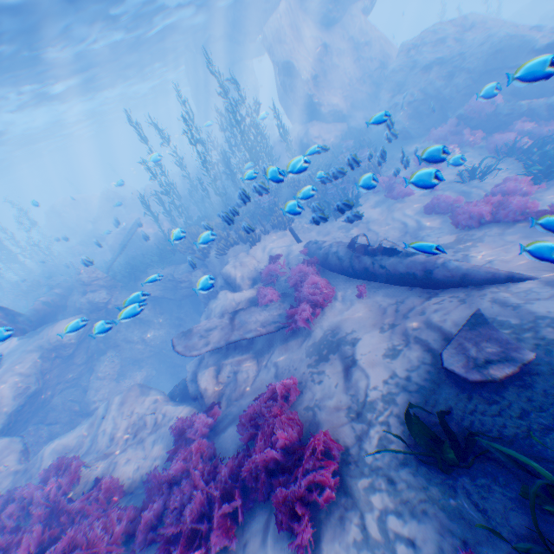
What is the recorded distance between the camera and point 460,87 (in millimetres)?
14953

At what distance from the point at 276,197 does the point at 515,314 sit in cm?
1399

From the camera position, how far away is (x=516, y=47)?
1331cm

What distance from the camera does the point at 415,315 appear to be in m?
5.95

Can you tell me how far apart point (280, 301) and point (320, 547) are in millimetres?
6883

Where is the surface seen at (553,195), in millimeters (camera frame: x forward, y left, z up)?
(8930, -8916, 2637)

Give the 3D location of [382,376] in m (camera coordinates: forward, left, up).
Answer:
(4.96, -1.88, -1.79)

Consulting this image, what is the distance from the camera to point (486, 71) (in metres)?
14.4

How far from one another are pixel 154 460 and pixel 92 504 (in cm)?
143

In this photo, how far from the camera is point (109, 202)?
102ft

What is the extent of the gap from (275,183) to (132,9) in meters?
18.4

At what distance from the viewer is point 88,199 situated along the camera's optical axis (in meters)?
36.9

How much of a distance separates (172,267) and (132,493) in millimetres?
12154

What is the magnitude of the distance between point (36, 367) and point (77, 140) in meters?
55.5

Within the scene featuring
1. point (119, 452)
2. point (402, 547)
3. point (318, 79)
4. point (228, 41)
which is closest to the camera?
point (402, 547)

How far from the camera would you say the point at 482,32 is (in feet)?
49.8

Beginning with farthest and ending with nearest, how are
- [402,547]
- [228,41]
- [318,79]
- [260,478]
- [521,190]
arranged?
[228,41], [318,79], [521,190], [260,478], [402,547]

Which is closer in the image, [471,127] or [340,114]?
[471,127]

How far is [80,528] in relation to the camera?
16.4 ft

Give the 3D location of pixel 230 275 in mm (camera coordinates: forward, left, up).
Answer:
(12320, 2060, 58)

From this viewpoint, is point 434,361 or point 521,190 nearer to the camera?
point 434,361

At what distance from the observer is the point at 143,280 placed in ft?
54.9

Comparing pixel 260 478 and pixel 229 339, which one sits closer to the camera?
pixel 260 478
